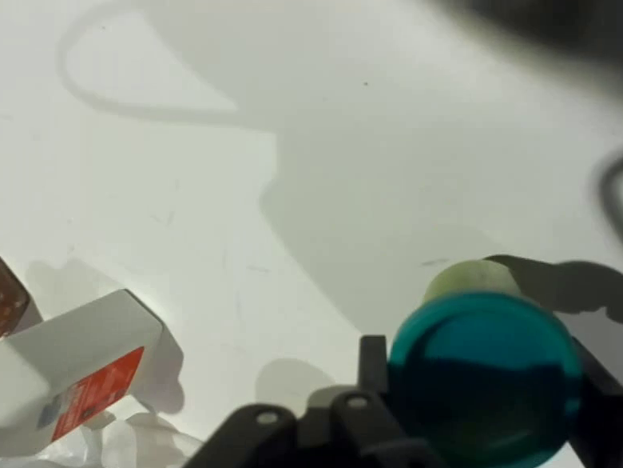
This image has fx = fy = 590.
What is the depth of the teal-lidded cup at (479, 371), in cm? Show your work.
Physical size ≈ 5.0 cm
Opposite edges: (417, 309), (557, 450)
Size in the image = √((557 − 417)² + (450 − 309)²) = 199 px
Distance = focal length × physical size / size in the image = 590 × 5.0 / 199 = 14.8 cm
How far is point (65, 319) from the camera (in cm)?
27.1
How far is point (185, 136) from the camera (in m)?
0.250
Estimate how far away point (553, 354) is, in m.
0.143
